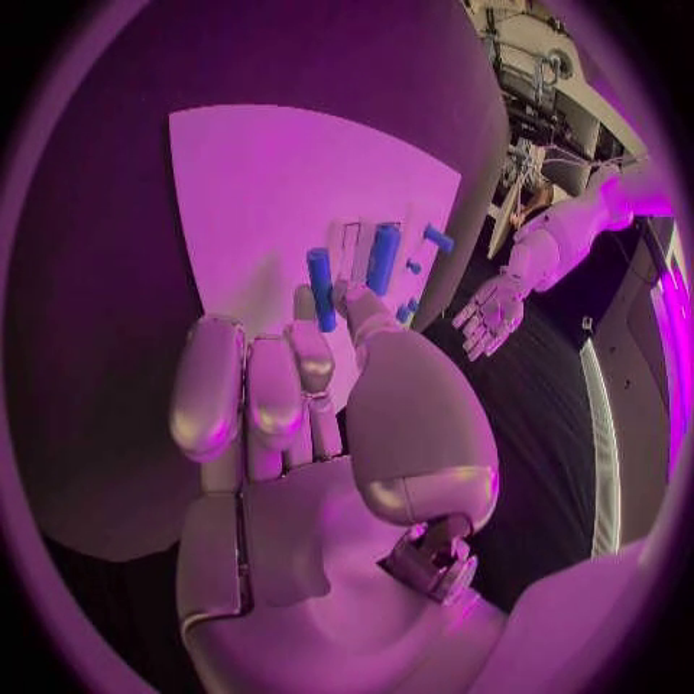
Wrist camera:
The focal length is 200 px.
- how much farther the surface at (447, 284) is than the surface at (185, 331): 17 inches
